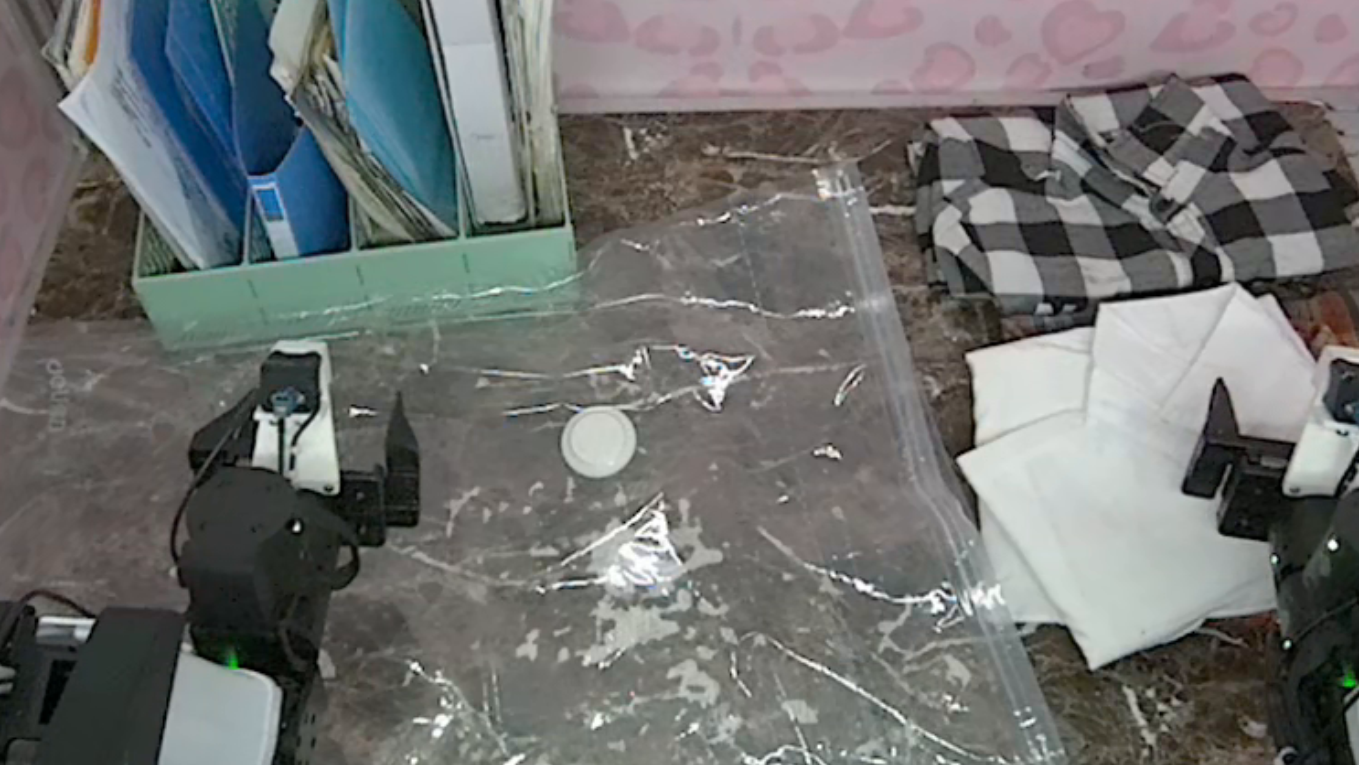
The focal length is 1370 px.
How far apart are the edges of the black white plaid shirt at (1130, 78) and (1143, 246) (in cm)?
16.8
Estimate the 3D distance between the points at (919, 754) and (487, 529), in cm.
32.8
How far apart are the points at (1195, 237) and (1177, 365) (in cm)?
16.1
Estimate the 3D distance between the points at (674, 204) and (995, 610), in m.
0.45
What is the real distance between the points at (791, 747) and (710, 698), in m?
0.06
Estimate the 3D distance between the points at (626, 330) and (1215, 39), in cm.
60.1
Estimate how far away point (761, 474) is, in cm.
99.2
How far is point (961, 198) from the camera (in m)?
1.12
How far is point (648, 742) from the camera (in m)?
0.88
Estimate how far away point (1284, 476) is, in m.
0.82
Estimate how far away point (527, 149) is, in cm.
105.1
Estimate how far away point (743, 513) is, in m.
0.97
